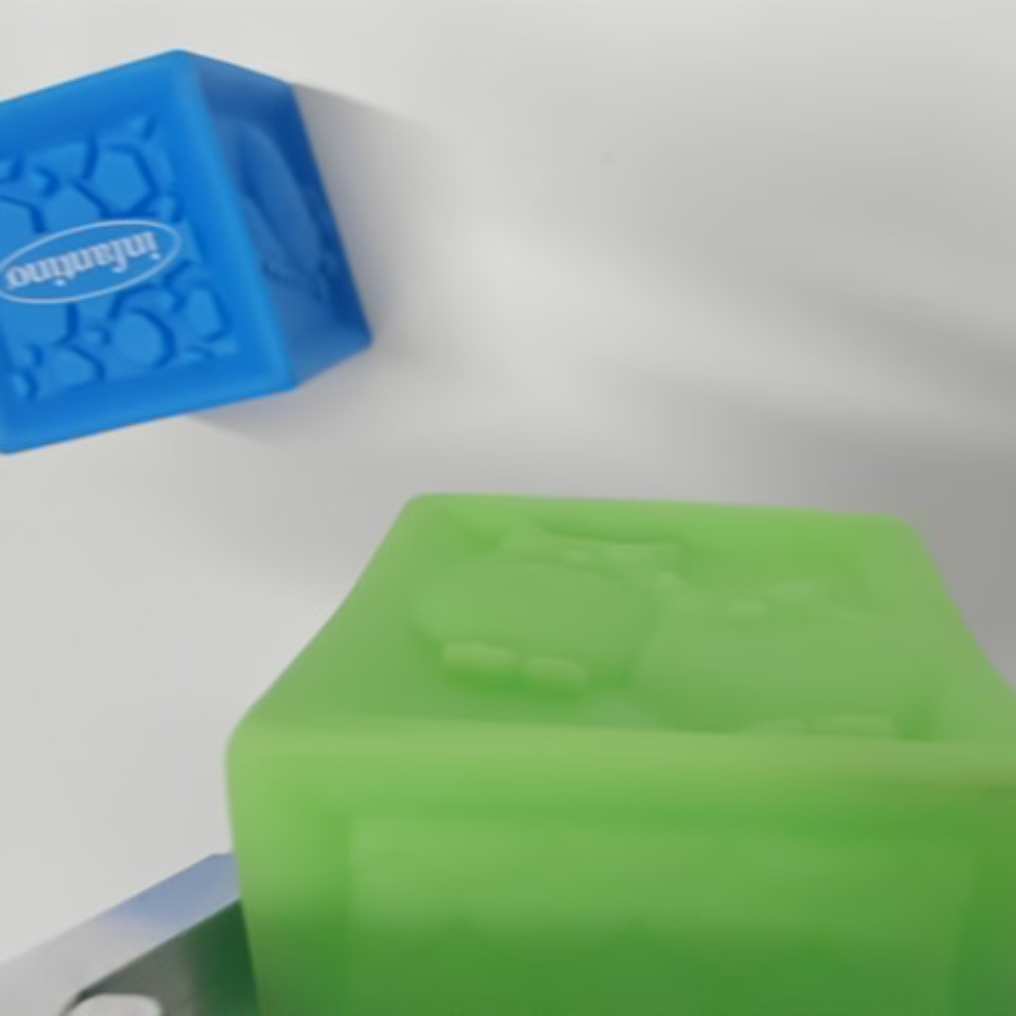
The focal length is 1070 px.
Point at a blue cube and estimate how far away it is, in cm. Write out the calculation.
Pixel: (164, 269)
Edges: (98, 75), (182, 412)
Apparent span = sqrt((182 - 98)**2 + (412 - 75)**2) = 347 px
Real span ~ 5.3 cm
Depth = focal length * real span / apparent span = 1070 * 5.3 / 347 = 16.3 cm
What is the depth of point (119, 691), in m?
0.249
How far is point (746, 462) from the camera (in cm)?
23.2
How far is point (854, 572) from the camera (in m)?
0.097
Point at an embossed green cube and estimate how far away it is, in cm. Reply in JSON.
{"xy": [604, 756], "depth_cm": 7.1}
